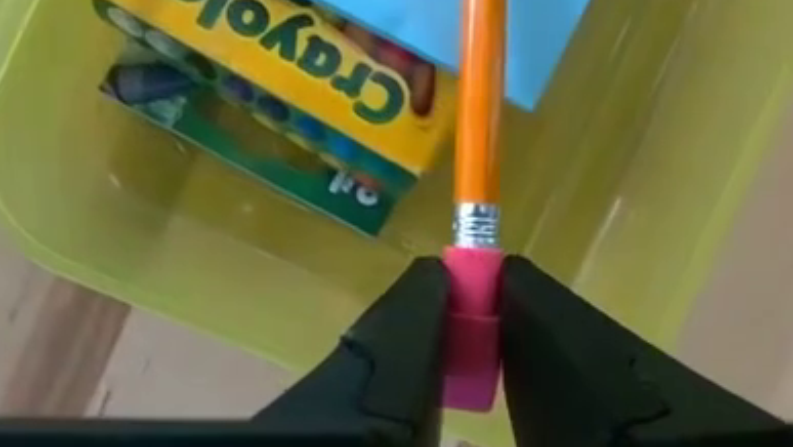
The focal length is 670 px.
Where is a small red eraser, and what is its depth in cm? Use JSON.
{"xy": [470, 263], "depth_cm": 9.8}
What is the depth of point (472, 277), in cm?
9.8
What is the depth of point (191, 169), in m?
0.156
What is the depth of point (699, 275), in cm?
17.7
